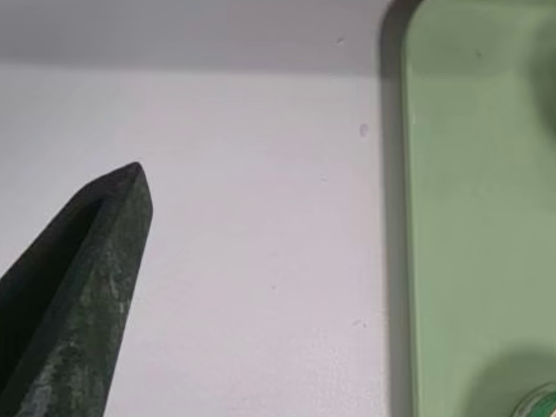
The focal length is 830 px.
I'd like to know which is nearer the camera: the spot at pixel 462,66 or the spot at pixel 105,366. The spot at pixel 105,366 is nearer the lens.
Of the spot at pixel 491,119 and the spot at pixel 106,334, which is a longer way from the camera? The spot at pixel 491,119 is further away.
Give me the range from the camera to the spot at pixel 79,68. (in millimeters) That's 336 mm.
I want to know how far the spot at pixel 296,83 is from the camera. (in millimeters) About 349 mm.
